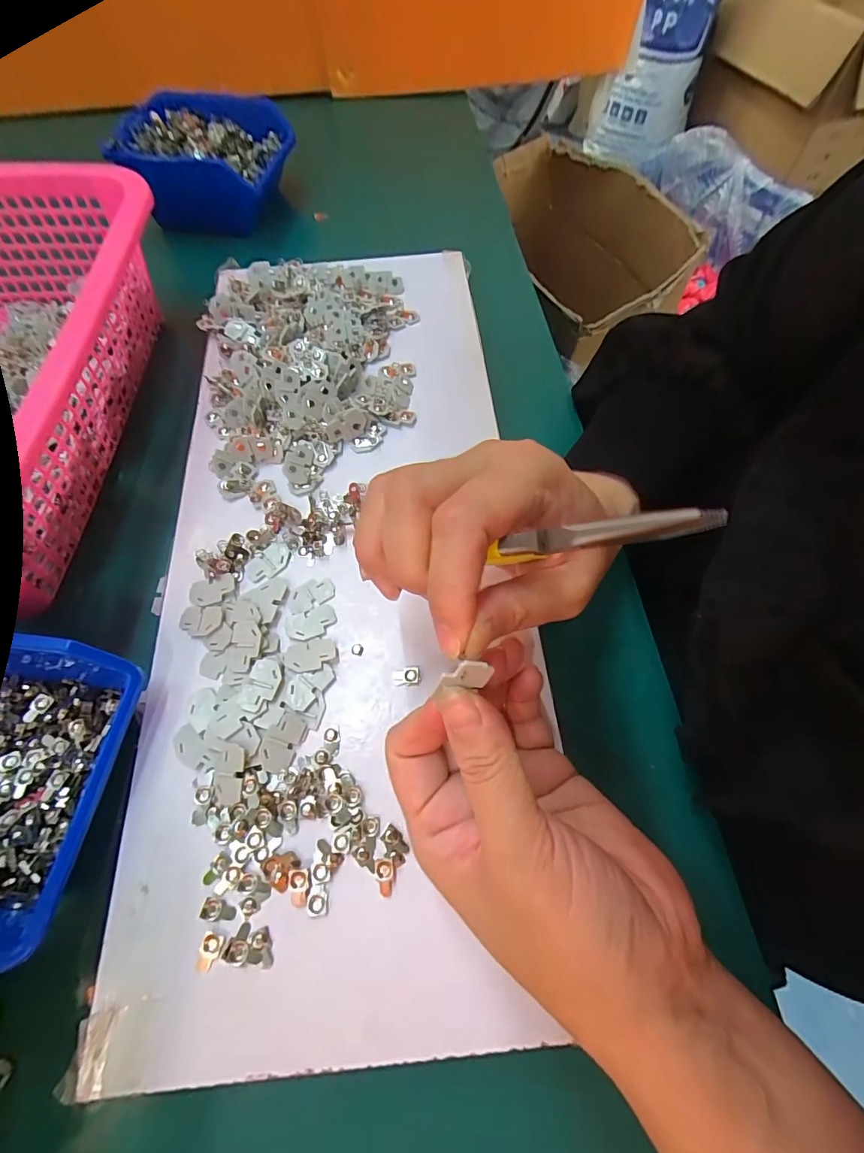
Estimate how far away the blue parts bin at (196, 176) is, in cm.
41.9
